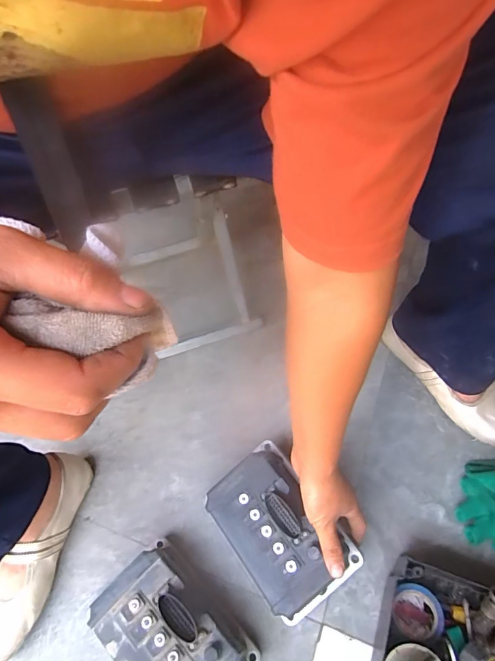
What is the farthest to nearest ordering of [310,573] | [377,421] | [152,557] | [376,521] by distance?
[377,421] > [376,521] > [152,557] > [310,573]

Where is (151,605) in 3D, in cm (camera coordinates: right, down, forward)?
(-10.8, 31.2, 44.5)

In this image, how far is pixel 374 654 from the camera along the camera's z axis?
0.447 meters

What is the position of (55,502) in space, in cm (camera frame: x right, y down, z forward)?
(-24.8, 22.3, 51.9)

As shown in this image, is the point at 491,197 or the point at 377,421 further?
the point at 377,421

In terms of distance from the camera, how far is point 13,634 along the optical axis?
0.469m

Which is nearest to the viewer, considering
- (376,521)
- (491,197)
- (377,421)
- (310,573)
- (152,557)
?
(491,197)

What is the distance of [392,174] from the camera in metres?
0.216

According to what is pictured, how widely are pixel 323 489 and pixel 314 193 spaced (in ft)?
1.032

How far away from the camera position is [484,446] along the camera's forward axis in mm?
569

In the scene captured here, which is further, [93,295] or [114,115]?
[114,115]

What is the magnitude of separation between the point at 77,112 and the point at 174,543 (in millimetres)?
500

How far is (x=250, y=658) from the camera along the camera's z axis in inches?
17.57

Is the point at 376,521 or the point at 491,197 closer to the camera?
the point at 491,197

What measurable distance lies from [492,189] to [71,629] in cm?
65.5

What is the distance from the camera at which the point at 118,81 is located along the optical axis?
0.293 metres

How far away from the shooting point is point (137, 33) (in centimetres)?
20.1

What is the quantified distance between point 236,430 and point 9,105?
481mm

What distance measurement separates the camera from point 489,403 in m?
0.571

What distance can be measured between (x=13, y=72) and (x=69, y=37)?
4.7 cm

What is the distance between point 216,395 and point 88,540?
10.63 inches

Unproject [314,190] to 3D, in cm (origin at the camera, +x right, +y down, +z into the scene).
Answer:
(3.8, -7.9, 23.1)

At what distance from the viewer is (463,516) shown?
0.510 metres
